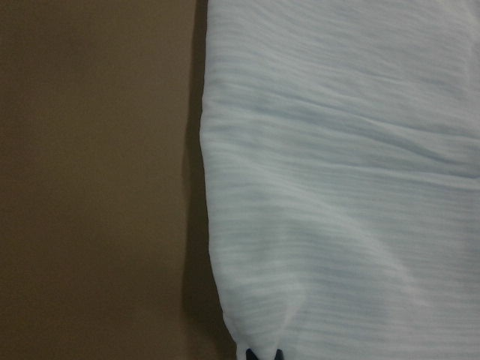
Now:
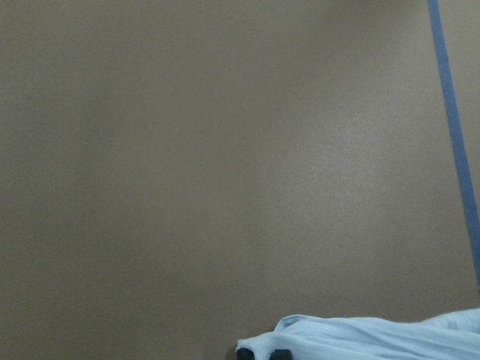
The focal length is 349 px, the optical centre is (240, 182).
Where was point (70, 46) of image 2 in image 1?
out of view
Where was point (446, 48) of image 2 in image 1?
out of view
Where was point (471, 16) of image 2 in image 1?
out of view
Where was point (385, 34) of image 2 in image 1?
out of view
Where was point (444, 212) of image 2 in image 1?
out of view
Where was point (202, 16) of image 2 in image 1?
out of view
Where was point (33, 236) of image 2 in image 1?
out of view
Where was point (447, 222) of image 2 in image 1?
out of view
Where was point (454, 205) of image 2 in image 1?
out of view
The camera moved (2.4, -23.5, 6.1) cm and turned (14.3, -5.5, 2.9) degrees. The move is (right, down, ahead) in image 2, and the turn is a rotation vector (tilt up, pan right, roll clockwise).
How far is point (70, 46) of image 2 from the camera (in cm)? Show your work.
Match in image 1: out of view, so can't triangulate
Depth by eye ≈ 23.8 cm
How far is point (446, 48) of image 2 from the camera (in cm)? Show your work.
Match in image 1: out of view, so can't triangulate
Depth by eye ≈ 28.5 cm
